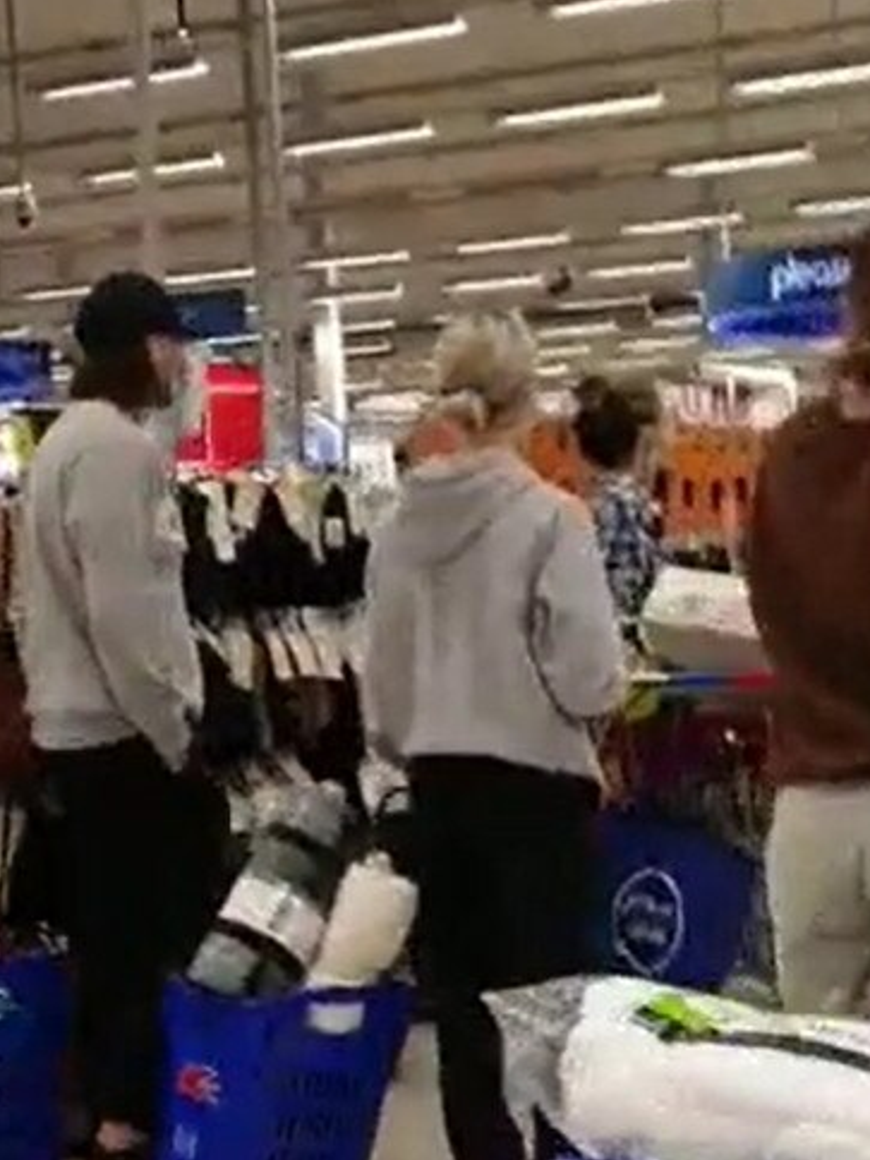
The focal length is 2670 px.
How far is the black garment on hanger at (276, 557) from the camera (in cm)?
553.5
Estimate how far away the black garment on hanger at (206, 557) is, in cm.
533.2
